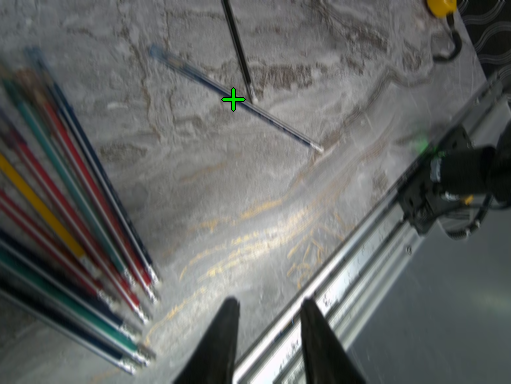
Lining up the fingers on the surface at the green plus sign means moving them 38 millimeters to the left and 61 millimeters up.
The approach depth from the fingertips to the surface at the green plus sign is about 179 millimeters.
